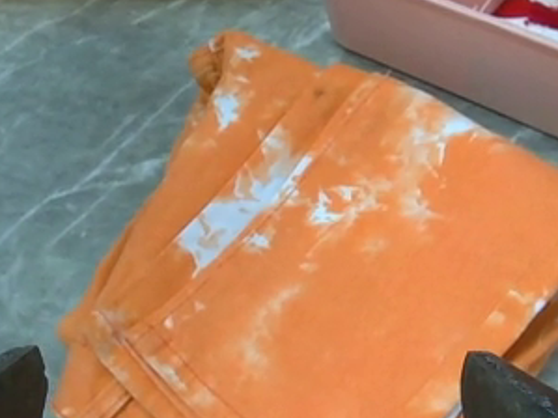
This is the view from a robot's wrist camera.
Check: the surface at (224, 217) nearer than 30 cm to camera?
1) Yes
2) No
2
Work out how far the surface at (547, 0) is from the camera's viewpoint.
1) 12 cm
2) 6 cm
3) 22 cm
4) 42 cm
4
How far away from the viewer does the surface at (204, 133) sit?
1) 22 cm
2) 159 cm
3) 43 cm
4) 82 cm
3
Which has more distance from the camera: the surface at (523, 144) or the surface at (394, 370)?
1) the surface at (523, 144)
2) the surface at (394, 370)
1
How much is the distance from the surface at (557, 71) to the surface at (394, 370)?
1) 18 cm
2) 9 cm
1
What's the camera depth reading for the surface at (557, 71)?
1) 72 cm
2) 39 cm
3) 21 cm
2
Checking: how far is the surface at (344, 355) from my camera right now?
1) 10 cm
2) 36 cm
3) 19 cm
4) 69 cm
2
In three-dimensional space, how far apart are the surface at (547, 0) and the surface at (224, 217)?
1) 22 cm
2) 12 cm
1
